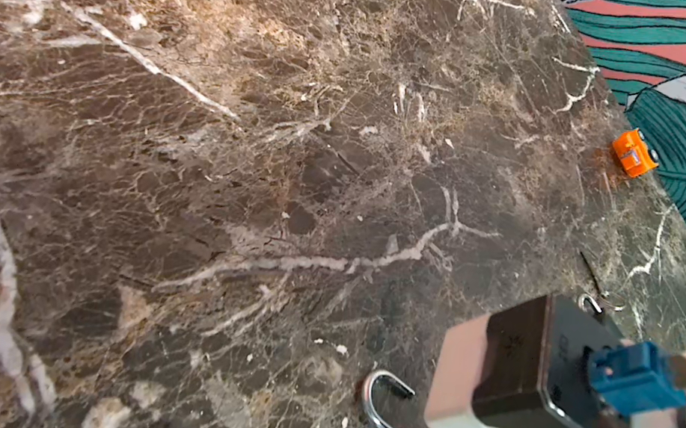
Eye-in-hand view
1. depth of the point at column 583, row 114
approximately 50.7 centimetres
2. Where along the depth axis is the point at column 29, row 326, counting from the camera?
approximately 17.8 centimetres
3. The point at column 340, row 170: more than 10 centimetres from the lens or not?
yes
4. Distance, the point at column 542, row 332 to the point at column 550, row 147?
approximately 34.9 centimetres
5. distance from the point at column 659, row 231 to the point at column 340, row 170?
approximately 41.1 centimetres
6. Length of the straight line joining the point at column 583, row 114 and the point at column 353, row 69?
approximately 31.1 centimetres
